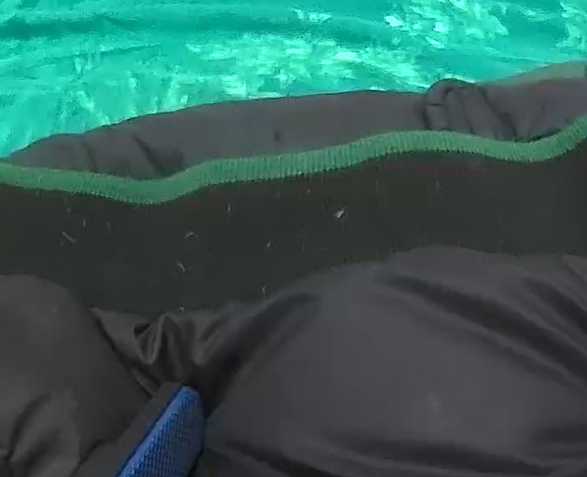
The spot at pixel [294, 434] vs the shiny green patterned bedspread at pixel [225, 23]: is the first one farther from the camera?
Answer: Nope
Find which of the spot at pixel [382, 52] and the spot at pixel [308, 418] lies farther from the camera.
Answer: The spot at pixel [382, 52]
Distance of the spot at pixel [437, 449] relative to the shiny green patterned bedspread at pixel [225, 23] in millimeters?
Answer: Approx. 315 millimeters
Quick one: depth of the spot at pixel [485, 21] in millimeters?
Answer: Approx. 327 millimeters
